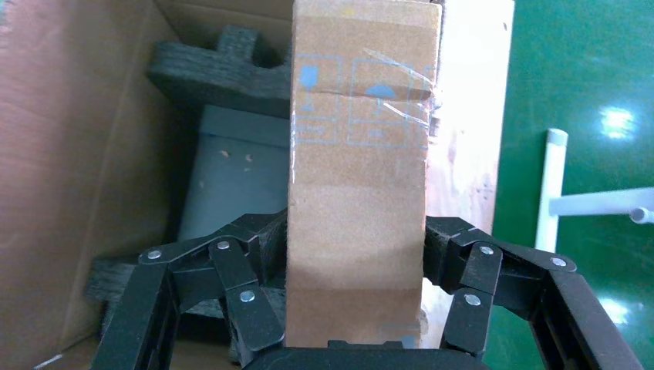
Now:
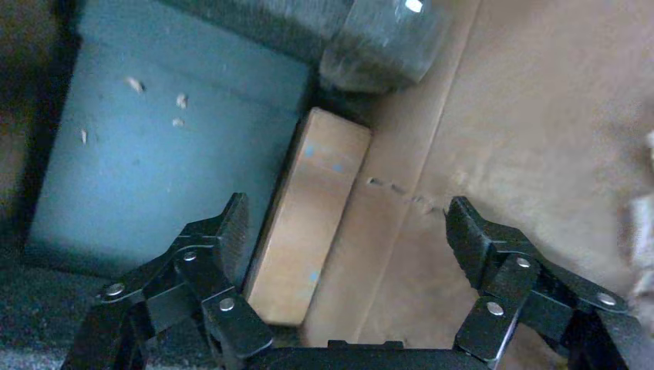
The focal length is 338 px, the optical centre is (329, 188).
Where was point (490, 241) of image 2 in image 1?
on the gripper
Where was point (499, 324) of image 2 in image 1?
on the gripper
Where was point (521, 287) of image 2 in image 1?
on the gripper
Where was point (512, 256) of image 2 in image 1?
on the gripper
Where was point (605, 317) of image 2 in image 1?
on the gripper
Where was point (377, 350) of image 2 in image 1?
on the gripper
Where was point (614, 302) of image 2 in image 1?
on the gripper
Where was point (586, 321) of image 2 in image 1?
on the gripper
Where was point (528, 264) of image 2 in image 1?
on the gripper
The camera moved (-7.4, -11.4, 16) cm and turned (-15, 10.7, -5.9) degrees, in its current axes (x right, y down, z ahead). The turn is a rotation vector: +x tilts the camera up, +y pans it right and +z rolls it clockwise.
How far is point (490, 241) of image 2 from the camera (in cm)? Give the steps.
Match in image 1: it moves with the camera, so can't triangulate
Depth by eye ≈ 11.4 cm
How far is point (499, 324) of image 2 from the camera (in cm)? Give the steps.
Match in image 1: it moves with the camera, so can't triangulate
Depth by eye ≈ 7.8 cm
